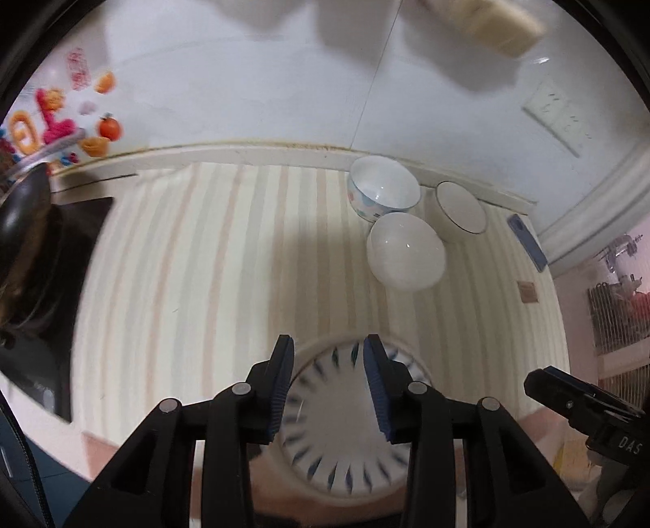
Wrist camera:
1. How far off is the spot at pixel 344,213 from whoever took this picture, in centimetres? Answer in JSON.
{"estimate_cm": 37.9}
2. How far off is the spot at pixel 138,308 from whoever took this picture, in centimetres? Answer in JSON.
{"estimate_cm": 26.3}
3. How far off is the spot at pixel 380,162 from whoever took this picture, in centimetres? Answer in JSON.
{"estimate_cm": 36.5}
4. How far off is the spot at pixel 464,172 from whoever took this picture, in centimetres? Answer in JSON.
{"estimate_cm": 42.5}
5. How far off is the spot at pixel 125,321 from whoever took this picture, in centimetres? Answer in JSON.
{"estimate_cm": 25.2}
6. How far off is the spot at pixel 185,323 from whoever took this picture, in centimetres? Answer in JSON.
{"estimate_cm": 27.2}
